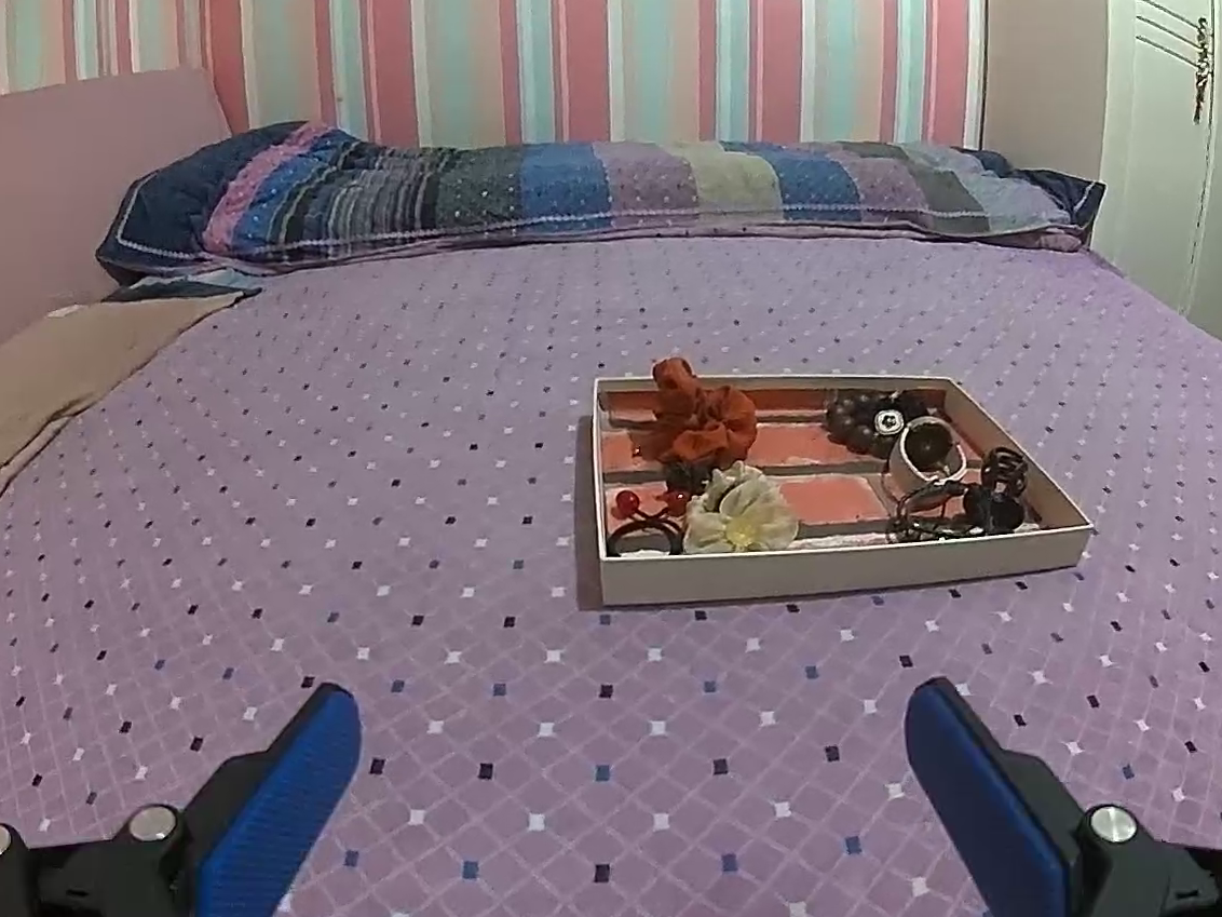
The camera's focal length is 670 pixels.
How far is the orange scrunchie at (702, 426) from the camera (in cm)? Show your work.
Real span ≈ 7.7 cm
Opposite edges: (656, 407), (755, 426)
Span in the image = sqrt((755 - 656)^2 + (426 - 407)^2) = 101 px
Depth = focal length * real span / span in the image = 670 * 7.7 / 101 = 51.1 cm
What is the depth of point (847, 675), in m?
0.322
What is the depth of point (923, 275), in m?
0.971
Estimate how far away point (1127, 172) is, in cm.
110.8
